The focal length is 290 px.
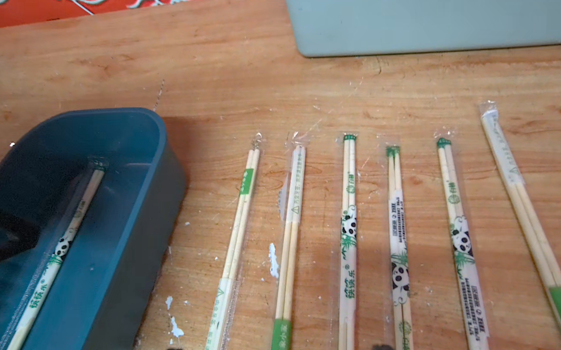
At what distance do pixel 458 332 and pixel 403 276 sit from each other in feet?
0.148

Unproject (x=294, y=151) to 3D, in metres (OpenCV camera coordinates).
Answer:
(0.013, -0.021, 0.288)

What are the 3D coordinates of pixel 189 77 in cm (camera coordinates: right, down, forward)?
(-12.2, -12.0, 39.4)

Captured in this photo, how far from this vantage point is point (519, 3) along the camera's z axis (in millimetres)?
264

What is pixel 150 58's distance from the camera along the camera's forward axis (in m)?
0.440

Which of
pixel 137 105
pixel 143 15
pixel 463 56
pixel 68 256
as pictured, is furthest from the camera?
pixel 143 15

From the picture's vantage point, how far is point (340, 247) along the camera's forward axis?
0.228 metres

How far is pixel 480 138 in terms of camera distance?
25.7 cm

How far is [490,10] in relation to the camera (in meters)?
0.272

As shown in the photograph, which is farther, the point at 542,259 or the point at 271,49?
the point at 271,49

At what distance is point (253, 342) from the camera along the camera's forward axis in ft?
0.656

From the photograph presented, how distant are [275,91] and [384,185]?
166 millimetres

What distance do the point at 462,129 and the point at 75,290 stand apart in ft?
1.213

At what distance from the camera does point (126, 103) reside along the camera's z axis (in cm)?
39.0

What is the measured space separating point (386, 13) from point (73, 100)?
0.424 meters

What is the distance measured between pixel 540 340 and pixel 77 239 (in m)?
0.375

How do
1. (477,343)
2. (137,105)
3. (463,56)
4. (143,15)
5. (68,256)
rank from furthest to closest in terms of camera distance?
1. (143,15)
2. (137,105)
3. (463,56)
4. (68,256)
5. (477,343)

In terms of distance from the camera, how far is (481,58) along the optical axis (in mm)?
307

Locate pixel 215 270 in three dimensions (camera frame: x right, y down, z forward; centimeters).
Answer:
(-5.5, 7.5, 23.6)

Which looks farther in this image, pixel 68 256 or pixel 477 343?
pixel 68 256

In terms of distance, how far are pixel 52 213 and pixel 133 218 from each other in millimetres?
159

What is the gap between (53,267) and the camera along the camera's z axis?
10.07 inches

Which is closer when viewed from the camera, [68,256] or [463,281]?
[463,281]
